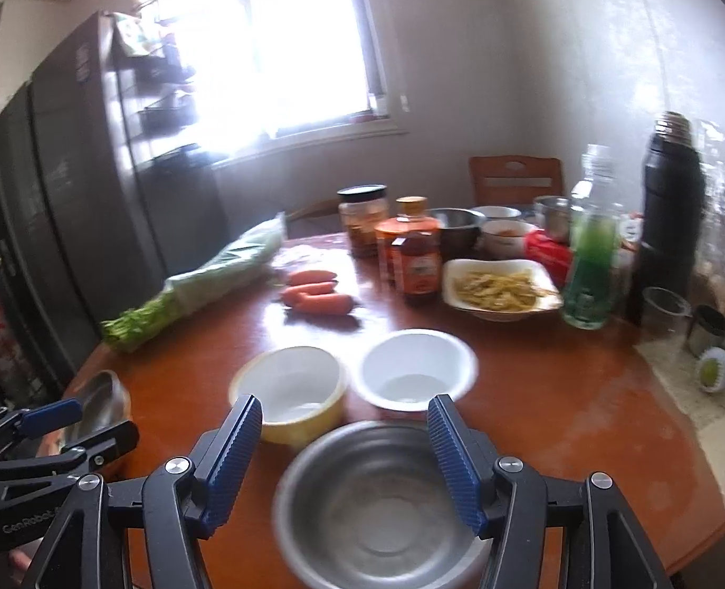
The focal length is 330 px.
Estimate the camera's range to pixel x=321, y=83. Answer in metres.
1.298

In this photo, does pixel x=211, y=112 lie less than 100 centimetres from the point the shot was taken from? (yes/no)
no

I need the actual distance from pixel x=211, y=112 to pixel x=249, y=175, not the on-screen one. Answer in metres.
0.407

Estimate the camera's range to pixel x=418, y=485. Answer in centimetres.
21.9

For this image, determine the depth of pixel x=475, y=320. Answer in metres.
0.420

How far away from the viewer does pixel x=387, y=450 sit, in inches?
9.1

